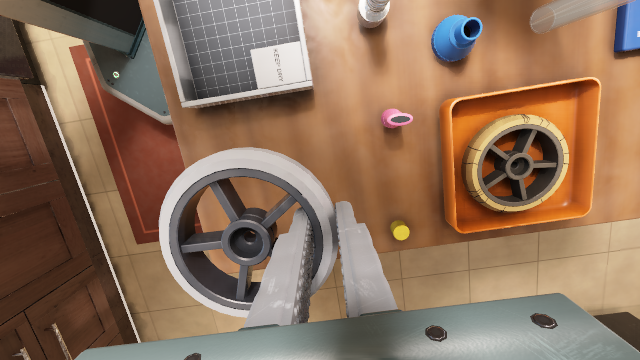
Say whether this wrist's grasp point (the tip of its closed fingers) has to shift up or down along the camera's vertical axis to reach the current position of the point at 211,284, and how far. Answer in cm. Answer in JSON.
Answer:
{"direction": "down", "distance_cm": 4.6}

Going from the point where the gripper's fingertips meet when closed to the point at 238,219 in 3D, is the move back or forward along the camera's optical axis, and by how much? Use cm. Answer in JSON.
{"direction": "back", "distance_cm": 2.2}

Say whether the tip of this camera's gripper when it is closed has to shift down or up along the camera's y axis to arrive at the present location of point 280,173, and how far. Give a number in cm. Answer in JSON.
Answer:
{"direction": "up", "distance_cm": 3.3}

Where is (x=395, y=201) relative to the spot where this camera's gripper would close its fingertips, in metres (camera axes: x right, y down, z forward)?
(0.101, 0.001, 0.178)

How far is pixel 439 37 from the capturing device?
1.044ft

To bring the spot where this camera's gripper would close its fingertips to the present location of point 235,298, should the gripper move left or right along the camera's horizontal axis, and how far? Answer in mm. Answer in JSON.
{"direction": "left", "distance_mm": 64}

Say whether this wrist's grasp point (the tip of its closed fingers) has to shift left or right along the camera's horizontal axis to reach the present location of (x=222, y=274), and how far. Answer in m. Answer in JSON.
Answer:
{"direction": "left", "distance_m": 0.080}

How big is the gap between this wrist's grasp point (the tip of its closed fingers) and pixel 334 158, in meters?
0.175

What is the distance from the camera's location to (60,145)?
1.216 m

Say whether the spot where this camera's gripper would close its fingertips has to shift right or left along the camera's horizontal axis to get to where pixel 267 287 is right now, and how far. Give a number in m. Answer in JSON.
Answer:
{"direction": "left", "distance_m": 0.025}

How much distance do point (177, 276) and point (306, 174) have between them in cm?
11.5

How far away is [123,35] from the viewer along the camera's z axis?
82.8 centimetres

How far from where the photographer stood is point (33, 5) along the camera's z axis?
57.3 centimetres

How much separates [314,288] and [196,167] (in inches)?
4.45

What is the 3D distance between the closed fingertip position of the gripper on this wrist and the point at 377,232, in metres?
0.210

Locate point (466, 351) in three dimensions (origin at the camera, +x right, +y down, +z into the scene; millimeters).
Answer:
(31, 36, 58)

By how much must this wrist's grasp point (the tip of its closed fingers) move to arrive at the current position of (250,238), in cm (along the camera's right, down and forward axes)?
(-5.4, 1.4, -0.4)

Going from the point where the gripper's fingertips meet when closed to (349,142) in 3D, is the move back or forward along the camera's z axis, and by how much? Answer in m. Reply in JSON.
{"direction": "forward", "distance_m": 0.159}

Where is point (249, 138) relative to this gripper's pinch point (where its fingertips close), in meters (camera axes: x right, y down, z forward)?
(-0.097, -0.084, 0.160)

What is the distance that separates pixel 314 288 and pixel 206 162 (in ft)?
0.365
